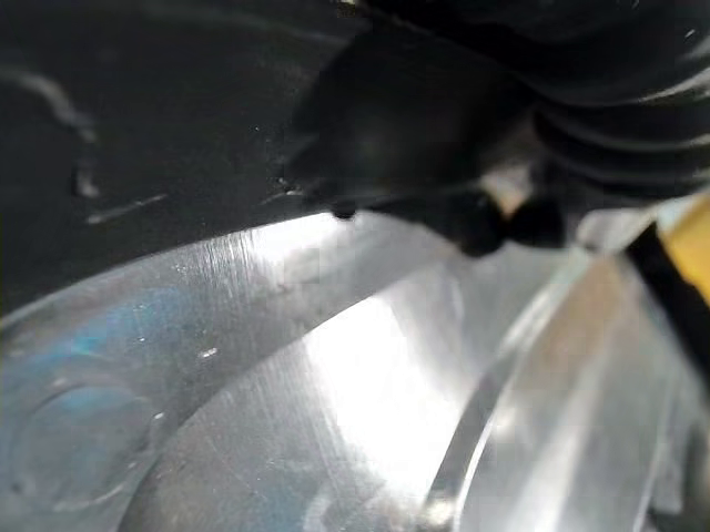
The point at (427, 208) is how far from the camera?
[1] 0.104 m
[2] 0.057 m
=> [1] 0.104 m
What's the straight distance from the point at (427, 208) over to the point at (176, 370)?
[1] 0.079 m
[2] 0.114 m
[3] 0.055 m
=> [1] 0.079 m
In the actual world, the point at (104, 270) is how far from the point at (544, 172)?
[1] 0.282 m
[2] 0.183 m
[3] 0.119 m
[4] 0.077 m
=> [3] 0.119 m
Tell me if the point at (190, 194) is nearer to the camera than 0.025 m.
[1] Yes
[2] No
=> [2] No
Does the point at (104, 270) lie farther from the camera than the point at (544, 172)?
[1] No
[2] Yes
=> [1] No
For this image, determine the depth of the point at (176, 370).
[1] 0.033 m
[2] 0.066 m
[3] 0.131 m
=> [2] 0.066 m
